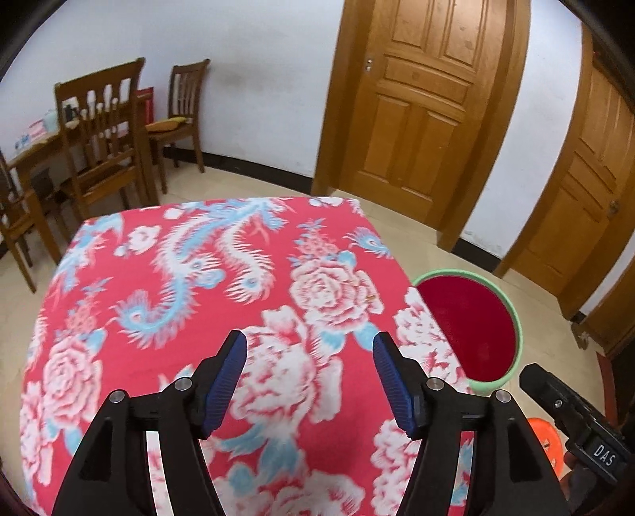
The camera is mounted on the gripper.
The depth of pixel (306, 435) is 0.181 m.
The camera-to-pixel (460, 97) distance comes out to 0.937 m.
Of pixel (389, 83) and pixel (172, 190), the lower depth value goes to pixel (389, 83).
